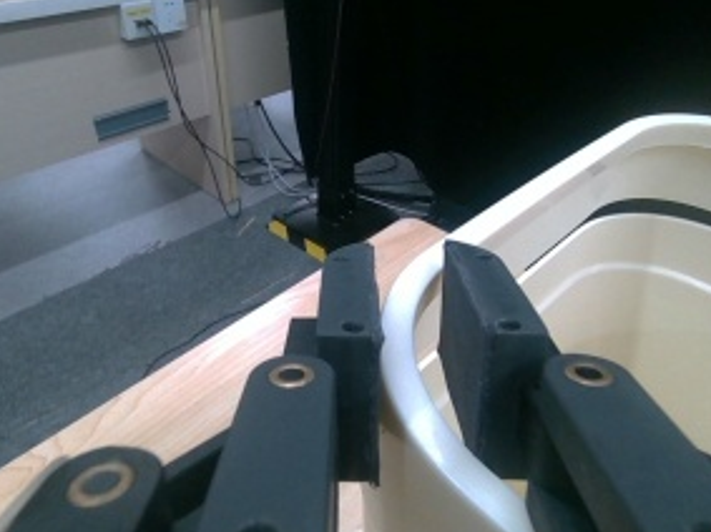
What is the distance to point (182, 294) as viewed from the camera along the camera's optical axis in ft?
4.765

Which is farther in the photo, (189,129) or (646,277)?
(189,129)

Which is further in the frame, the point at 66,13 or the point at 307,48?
the point at 307,48

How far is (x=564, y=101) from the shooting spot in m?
1.262

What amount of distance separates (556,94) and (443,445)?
1.342 m

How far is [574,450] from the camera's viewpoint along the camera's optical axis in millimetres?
62

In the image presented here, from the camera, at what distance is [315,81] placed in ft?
4.708

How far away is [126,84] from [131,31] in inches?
5.28

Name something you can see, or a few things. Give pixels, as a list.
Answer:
- cream bin (410, 335)

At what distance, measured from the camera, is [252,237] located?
1.675 meters

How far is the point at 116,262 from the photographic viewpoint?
1545 mm

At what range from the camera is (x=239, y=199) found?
1.785m

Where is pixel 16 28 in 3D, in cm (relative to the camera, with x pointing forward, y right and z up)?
(115.2, -72.8, 51.0)

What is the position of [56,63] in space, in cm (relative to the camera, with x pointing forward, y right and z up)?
(124.2, -69.0, 46.7)

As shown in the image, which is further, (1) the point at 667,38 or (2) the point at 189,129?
(2) the point at 189,129

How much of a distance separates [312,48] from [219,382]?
1095mm

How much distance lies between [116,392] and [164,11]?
0.925 meters

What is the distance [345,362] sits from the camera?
0.257 feet
